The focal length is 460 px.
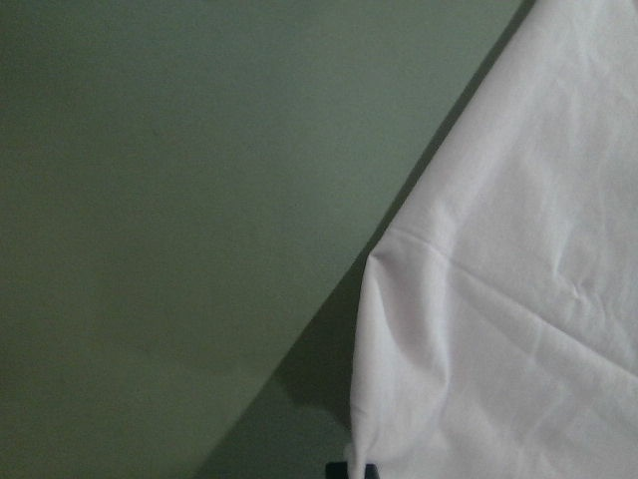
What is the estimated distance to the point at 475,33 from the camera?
222 millimetres

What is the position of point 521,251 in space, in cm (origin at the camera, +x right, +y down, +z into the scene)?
(9.3, 0.4, 21.4)

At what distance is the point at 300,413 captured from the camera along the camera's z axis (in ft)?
0.654

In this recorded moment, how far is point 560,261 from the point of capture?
215 millimetres

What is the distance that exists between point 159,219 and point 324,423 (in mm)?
114

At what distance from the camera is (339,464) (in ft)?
0.506

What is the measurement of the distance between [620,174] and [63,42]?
0.265 m

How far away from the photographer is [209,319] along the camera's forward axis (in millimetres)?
200

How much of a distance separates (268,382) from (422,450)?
71mm

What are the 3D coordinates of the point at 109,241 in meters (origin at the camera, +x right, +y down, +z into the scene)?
(-0.090, 0.000, 0.199)

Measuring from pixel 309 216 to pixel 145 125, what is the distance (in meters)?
0.083

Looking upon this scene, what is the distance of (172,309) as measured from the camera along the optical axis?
0.199 m

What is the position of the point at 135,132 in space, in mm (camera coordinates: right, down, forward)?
(-81, -48, 204)

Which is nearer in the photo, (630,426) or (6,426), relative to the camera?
(6,426)

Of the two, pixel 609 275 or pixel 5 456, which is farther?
pixel 609 275

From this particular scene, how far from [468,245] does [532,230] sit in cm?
3.2

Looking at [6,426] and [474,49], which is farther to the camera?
[474,49]

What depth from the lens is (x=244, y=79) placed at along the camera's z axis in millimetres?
211

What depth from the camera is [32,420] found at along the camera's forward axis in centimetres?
19.0

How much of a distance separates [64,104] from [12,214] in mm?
52

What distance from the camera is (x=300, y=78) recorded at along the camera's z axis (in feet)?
0.699
